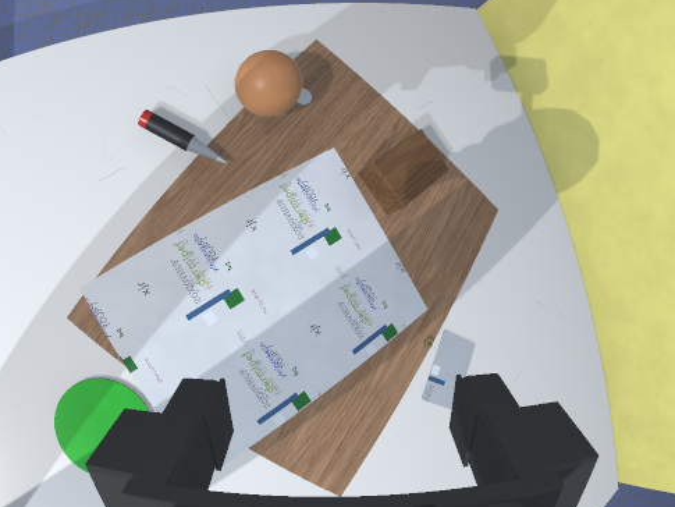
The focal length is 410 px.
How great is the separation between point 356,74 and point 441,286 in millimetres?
274

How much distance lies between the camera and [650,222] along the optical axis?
1.580 feet

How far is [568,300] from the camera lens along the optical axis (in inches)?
22.50

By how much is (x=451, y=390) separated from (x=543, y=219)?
0.973 ft

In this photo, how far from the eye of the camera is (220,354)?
0.37m

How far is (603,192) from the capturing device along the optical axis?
54.1 centimetres

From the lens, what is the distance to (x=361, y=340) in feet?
1.39

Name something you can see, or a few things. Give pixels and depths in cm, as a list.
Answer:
- block (404, 172): 42.9 cm
- ball (269, 82): 35.3 cm
- coaster (91, 415): 30.6 cm
- marker (176, 135): 35.8 cm
- card (446, 368): 46.1 cm
- coin (305, 98): 43.4 cm

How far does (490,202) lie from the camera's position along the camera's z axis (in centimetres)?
52.6

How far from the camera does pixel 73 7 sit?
1011 millimetres

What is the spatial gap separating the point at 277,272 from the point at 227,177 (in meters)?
0.10

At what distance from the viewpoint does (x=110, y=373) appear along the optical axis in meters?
0.32

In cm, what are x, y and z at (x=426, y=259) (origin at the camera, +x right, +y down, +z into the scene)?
(10.3, 0.8, 47.0)

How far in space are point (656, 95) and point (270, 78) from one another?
497 millimetres

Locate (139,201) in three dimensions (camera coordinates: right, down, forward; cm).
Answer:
(-18.5, -4.7, 35.4)
